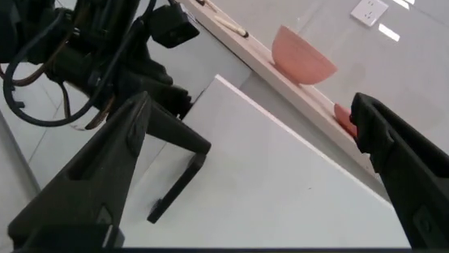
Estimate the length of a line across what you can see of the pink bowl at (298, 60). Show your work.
Physical size ≈ 12.3 cm
Edges: (274, 40), (322, 80)
Apparent size = √((322 - 274)² + (80 - 40)²) = 62 px
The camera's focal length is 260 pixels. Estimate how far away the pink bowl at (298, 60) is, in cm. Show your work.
Depth = focal length × physical size / apparent size = 260 × 12.3 / 62 = 51.6 cm
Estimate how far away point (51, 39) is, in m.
0.24
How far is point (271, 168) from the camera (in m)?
0.24
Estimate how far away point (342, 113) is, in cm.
44.8
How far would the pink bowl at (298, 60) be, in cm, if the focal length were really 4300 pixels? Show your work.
Depth = focal length × physical size / apparent size = 4300 × 12.3 / 62 = 853.1 cm
